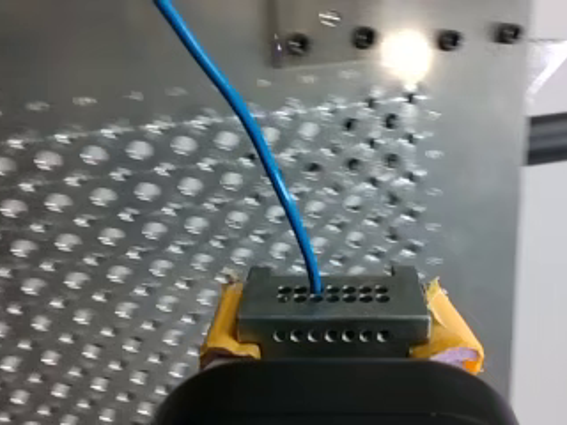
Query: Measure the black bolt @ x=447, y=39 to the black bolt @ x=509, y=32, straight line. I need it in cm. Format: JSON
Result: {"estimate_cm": 3.1}
